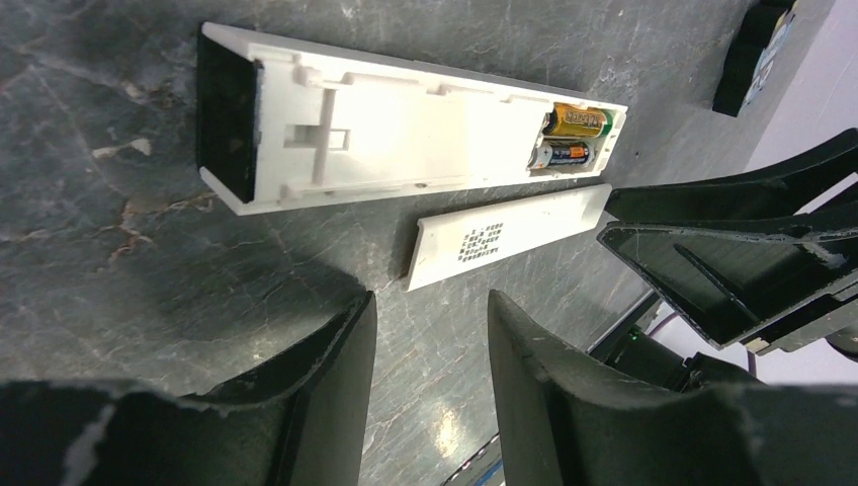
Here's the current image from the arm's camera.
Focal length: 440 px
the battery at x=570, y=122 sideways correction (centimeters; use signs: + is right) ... 4.6
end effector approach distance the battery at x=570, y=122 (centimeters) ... 4.0
